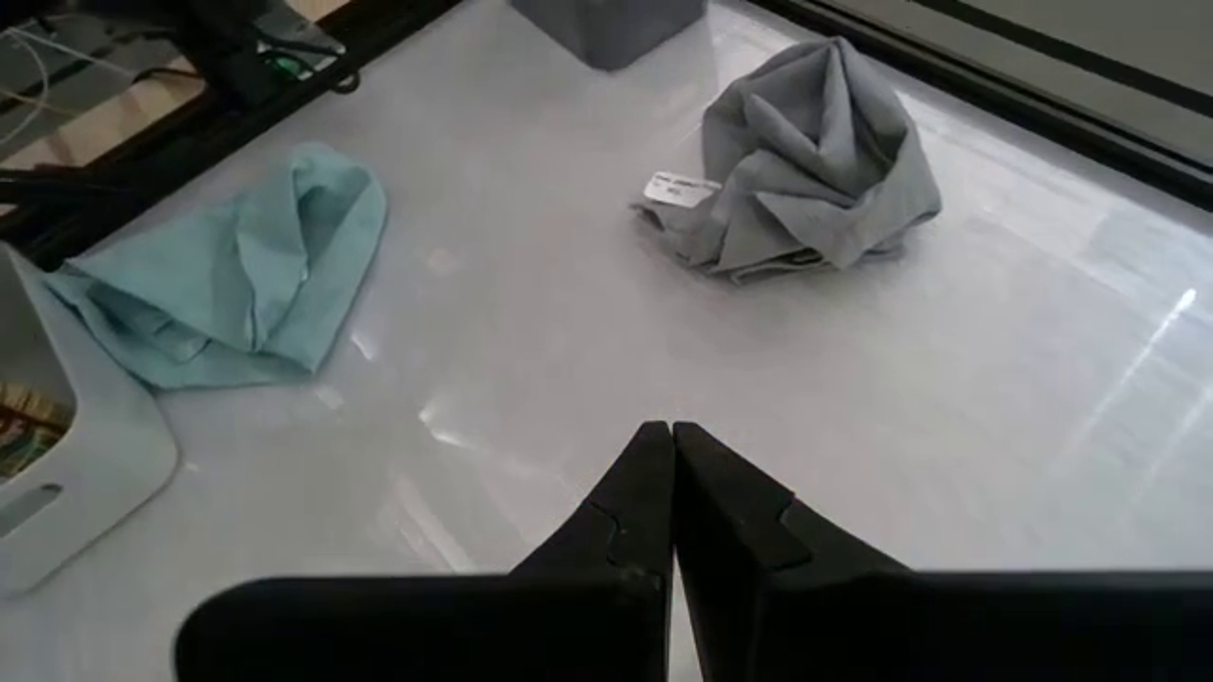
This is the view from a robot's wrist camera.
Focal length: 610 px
the grey cloth at 815,160 real width (m):
0.15
the teal cloth at 213,300 - width (m):
0.21
distance from the teal cloth at 213,300 to the grey cloth at 815,160 (m):
0.42
